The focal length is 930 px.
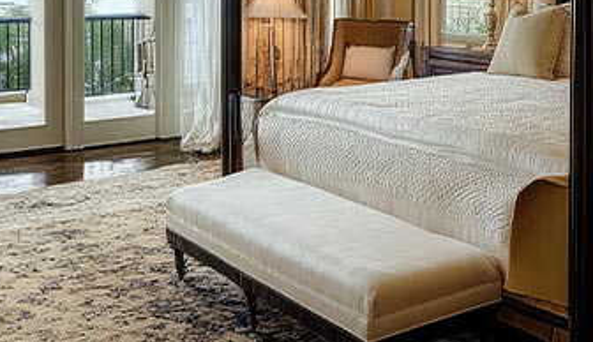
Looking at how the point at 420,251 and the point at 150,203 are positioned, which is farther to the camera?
the point at 150,203

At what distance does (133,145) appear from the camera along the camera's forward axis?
292 inches

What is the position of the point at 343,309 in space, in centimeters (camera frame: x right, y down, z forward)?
(15, 43, 290)

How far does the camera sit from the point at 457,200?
133 inches

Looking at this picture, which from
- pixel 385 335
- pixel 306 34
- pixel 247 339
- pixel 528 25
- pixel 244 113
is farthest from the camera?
pixel 306 34

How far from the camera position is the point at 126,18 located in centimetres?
729

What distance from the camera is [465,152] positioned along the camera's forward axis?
11.4 feet

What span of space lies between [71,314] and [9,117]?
11.7 ft

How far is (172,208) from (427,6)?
3.81 meters

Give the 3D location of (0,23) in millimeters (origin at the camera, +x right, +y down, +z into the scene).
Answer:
(-2142, -1068, 6726)

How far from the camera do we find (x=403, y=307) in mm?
2856

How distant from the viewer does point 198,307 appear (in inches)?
149

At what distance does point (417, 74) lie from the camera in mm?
6891

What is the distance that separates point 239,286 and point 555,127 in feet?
4.54

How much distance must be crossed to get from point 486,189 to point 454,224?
19 centimetres

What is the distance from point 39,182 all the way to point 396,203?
10.4 ft

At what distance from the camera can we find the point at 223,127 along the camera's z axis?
16.8 ft

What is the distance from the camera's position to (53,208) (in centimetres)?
540

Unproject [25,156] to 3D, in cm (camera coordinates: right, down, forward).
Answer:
(-201, -11, 692)

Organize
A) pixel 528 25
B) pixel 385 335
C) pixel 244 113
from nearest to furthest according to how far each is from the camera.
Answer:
pixel 385 335 < pixel 528 25 < pixel 244 113

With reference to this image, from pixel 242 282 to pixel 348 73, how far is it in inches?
149

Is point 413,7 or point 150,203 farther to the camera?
point 413,7
